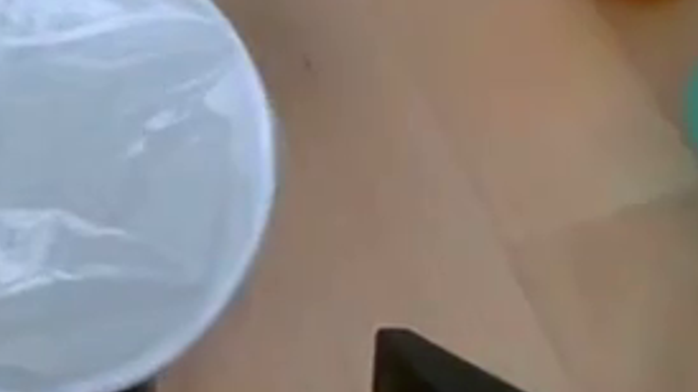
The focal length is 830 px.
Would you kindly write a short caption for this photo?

A blurry close-up of a round, whitish object with a shiny top on a light brown surface.

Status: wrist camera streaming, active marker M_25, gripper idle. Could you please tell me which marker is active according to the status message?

Marker M_25.

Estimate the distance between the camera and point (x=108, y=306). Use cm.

7.1

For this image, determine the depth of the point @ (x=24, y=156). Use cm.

7.0

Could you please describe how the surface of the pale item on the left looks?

It looks shiny and wrinkled, with bright glare streaks like those on thin plastic film.

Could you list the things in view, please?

There is a round whitish object, a light brown surface, a dark shape at the bottom edge, a bit of teal at the right edge and a bit of orange at the top right.

